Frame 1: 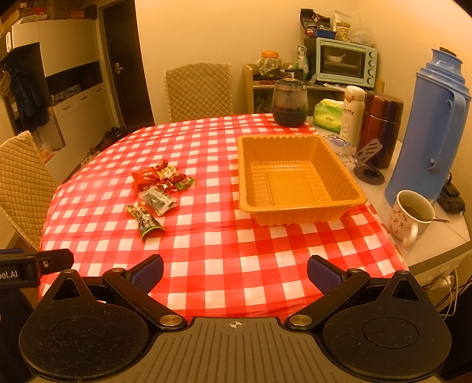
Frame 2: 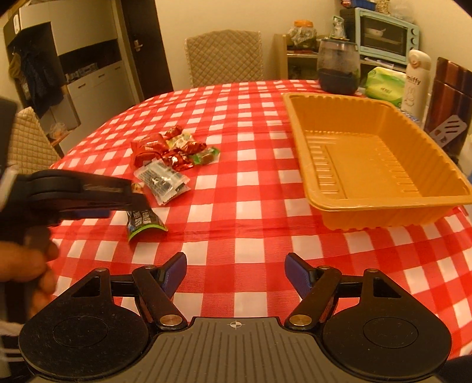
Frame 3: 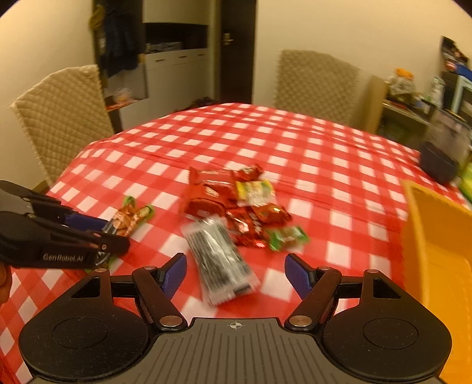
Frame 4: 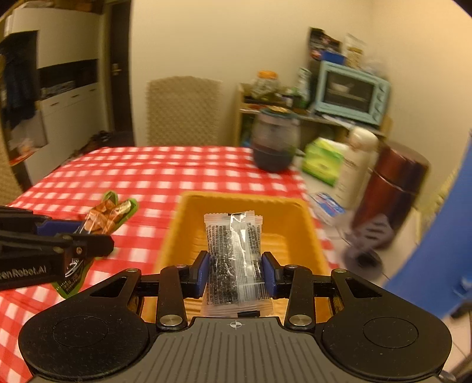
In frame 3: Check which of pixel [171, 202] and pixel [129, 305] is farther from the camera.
Pixel [171, 202].
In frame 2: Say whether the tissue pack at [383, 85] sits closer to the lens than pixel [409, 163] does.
No.
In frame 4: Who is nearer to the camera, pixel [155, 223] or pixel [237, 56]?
Pixel [155, 223].
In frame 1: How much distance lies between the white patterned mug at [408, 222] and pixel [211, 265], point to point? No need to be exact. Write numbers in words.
Three hundred thirty-eight millimetres.
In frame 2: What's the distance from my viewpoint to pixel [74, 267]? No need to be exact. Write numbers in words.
Two hundred eight millimetres.
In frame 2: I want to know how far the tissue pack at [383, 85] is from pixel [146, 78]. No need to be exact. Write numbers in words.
Three thousand two hundred twelve millimetres.
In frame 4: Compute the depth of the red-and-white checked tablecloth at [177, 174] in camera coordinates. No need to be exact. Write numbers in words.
Five hundred forty-four millimetres.
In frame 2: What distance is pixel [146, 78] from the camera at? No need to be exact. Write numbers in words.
Two thousand seven hundred four millimetres.
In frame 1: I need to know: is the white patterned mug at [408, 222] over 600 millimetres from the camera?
No.
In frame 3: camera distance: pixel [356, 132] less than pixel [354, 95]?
Yes.
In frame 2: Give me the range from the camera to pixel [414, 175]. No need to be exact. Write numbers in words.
Two hundred forty-one millimetres.
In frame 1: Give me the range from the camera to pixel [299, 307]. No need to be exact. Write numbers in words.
Two hundred sixty-six millimetres.
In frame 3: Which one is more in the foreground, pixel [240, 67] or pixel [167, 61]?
Pixel [167, 61].
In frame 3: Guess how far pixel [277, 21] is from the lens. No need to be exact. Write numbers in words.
Nine hundred seventy-nine millimetres.
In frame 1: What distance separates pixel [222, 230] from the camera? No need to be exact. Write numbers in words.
Three hundred eighty-two millimetres.
